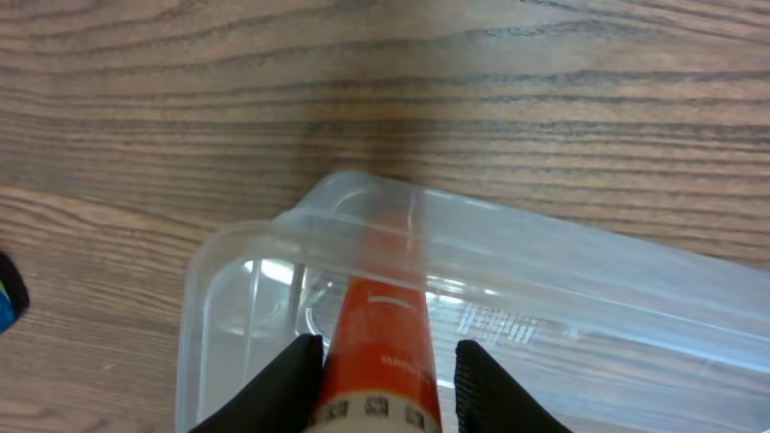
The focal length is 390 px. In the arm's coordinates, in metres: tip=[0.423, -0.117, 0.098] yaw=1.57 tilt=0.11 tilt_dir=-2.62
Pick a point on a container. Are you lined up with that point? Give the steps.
Container: at (621, 320)
Where the gripper would land: (397, 211)
Error right in the picture ≈ 0.121 m
Error up in the picture ≈ -0.059 m
Picture right, in the arm's axes = (cos(yaw), sin(yaw)) = (cos(1.57), sin(1.57)) = (0.001, 1.000)
Picture up, in the arm's axes = (-sin(yaw), cos(yaw)) = (-1.000, 0.001)
Move = error right · picture right + error up · picture up = 0.121 · (0.001, 1.000) + (-0.059) · (-1.000, 0.001) = (0.059, 0.121) m
Goal = tip + move = (0.423, -0.117) + (0.059, 0.121) = (0.482, 0.004) m
Length of the move = √(0.059² + 0.121²) = 0.135 m
Lined up (within 0.02 m)? 0.135 ≥ 0.02, so no
